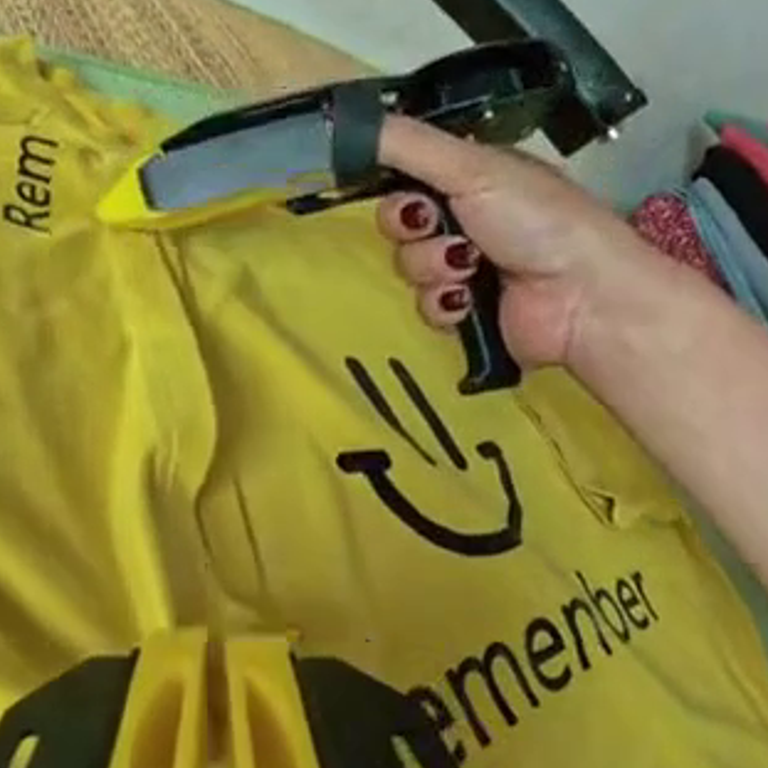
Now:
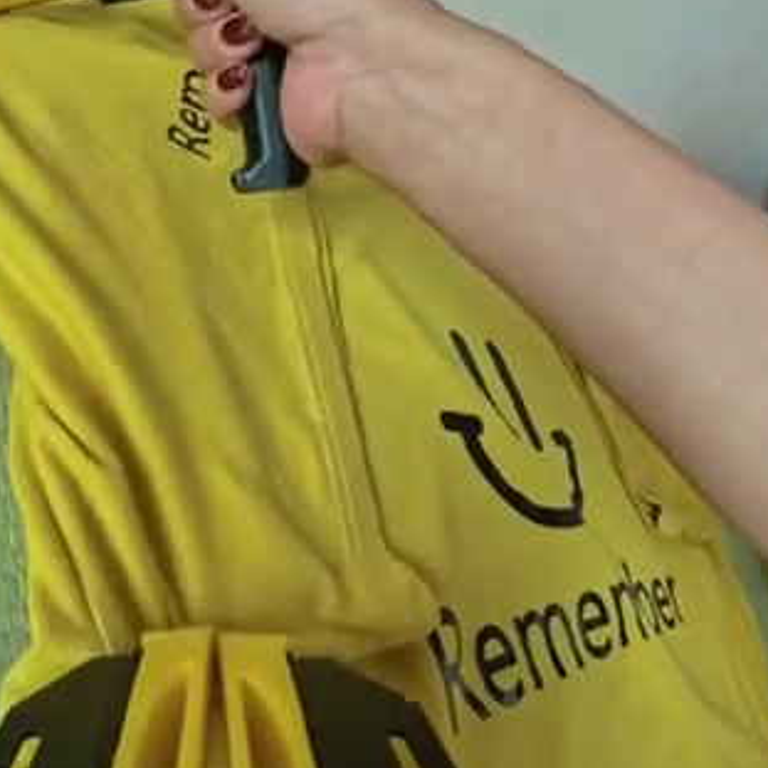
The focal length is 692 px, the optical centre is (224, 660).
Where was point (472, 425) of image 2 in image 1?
[378, 462]
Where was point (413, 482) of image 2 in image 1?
[307, 538]
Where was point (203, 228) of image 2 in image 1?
[42, 306]
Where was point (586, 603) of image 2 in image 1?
[535, 633]
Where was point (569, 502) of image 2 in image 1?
[503, 522]
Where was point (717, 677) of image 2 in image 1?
[702, 671]
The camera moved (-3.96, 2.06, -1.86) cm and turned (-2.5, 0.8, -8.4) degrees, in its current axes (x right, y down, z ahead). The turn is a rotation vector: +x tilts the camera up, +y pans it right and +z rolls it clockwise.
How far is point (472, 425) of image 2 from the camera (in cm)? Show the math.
Same point in image 1: (378, 462)
Lens distortion: too large to triangulate
Depth ≈ 28.7 cm
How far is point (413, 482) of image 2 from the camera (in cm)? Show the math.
Same point in image 1: (307, 538)
Lens distortion: too large to triangulate
Depth ≈ 25.0 cm
